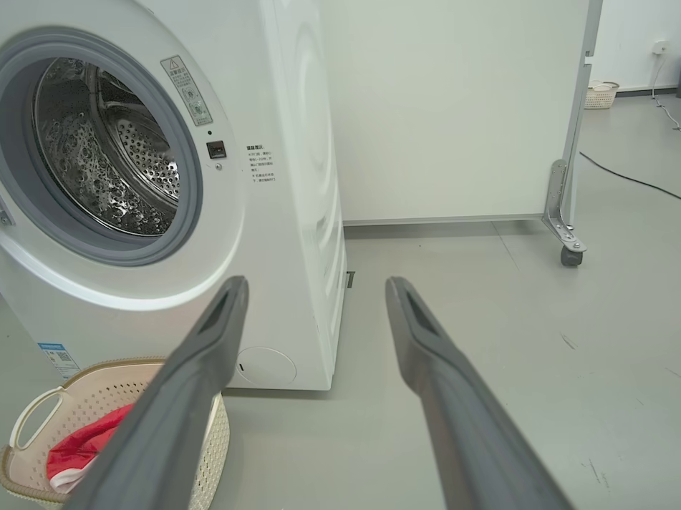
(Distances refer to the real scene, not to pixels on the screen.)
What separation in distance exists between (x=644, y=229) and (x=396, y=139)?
30.18 inches

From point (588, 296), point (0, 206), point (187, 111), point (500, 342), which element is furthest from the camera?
point (588, 296)

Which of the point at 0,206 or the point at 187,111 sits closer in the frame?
the point at 187,111

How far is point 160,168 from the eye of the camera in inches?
31.42

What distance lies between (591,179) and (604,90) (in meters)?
1.29

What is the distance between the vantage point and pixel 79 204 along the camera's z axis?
546 millimetres

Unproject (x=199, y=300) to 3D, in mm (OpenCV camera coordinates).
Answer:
(-218, 69, 515)

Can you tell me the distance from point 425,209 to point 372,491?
2.510ft

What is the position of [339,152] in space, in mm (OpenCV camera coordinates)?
(-8, -279, 987)

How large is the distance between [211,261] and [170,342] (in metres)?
0.18

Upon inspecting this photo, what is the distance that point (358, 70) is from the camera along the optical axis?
879mm

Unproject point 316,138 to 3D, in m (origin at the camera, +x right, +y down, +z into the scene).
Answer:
(-0.042, -0.191, 0.589)

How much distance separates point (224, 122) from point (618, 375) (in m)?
0.76

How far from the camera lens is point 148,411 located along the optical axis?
0.06m

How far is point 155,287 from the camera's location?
0.53m

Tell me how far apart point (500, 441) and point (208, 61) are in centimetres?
41.4

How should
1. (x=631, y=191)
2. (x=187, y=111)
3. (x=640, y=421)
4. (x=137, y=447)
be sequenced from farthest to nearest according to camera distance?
1. (x=631, y=191)
2. (x=640, y=421)
3. (x=187, y=111)
4. (x=137, y=447)

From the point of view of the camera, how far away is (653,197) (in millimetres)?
1255

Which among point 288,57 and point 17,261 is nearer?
point 288,57

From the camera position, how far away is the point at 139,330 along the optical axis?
56.0 cm

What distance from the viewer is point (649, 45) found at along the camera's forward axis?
2.37 meters

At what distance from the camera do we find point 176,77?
389mm

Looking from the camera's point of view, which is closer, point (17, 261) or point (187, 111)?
point (187, 111)
